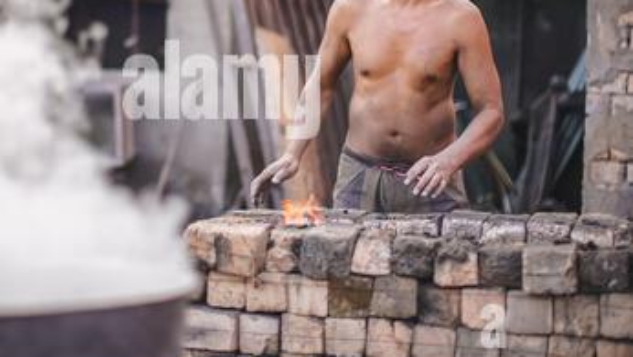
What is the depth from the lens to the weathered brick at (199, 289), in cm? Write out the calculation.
Opposite edges: (204, 276), (196, 303)
Actual span parallel to the image plane ≈ 9.3 cm
Span in pixels = √((204 - 196)² + (303 - 276)²) = 28 px
Focal length ≈ 1130 px
Distance from the camera = focal length · actual span / span in pixels = 1130 · 9.3 / 28 = 375.3 cm
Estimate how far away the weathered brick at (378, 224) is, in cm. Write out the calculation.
Opposite edges: (362, 222), (397, 225)
Actual span parallel to the image plane ≈ 11.5 cm
Span in pixels = √((397 - 362)² + (225 - 222)²) = 35 px
Distance from the camera = focal length · actual span / span in pixels = 1130 · 11.5 / 35 = 371.3 cm
